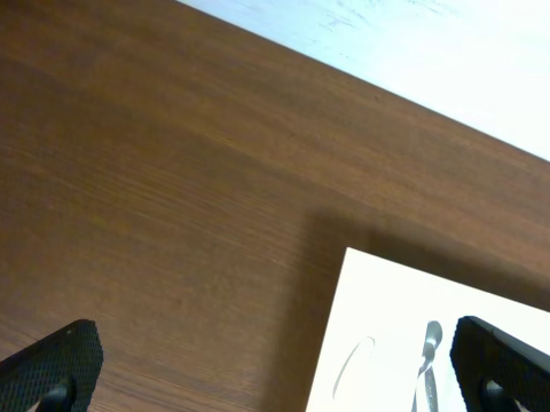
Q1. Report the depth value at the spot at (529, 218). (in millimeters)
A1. Approximately 458 millimeters

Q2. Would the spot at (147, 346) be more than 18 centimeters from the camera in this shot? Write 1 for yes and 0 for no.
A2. 1

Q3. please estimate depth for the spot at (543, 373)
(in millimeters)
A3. Approximately 64 millimeters

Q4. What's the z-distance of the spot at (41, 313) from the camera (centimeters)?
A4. Approximately 35.6 centimeters

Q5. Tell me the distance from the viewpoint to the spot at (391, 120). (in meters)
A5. Approximately 0.459 meters

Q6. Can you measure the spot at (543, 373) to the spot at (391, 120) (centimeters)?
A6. Approximately 42.9 centimeters

